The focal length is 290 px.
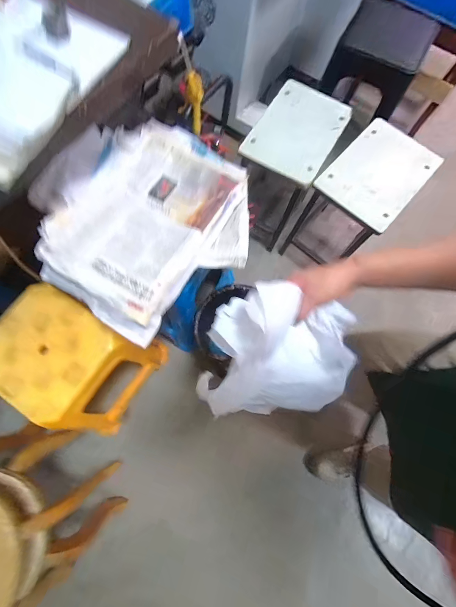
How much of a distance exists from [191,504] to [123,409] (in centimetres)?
38.2

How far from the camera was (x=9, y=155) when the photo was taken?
1.414 feet

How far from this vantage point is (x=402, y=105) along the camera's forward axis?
4.864 feet

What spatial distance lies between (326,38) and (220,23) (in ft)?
1.509

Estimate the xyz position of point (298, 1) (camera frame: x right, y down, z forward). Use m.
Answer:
(0.242, -1.071, 1.076)

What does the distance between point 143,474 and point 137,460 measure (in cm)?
5.1

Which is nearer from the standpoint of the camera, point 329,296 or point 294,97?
point 329,296

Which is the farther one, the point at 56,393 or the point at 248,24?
the point at 248,24

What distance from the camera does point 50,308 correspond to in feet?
2.240

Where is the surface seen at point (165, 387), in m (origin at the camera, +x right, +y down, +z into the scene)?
(-0.258, 0.340, 1.149)

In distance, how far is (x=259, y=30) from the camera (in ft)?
3.944

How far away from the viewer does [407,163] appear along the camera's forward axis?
90.0cm

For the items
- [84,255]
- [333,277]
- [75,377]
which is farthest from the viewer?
[75,377]

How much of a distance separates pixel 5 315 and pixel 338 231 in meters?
1.235

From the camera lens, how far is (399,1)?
43.32 inches

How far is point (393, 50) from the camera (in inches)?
45.96

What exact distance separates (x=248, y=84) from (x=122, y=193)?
4.021 feet

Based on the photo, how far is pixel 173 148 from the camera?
2.291 ft

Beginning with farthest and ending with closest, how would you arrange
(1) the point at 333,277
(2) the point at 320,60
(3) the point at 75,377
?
1. (2) the point at 320,60
2. (3) the point at 75,377
3. (1) the point at 333,277

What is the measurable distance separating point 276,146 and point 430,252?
2.188ft

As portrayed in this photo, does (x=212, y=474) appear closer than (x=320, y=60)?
Yes

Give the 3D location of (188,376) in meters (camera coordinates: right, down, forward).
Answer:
(-0.170, 0.306, 1.197)

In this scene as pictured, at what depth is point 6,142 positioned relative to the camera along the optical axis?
43.2 centimetres
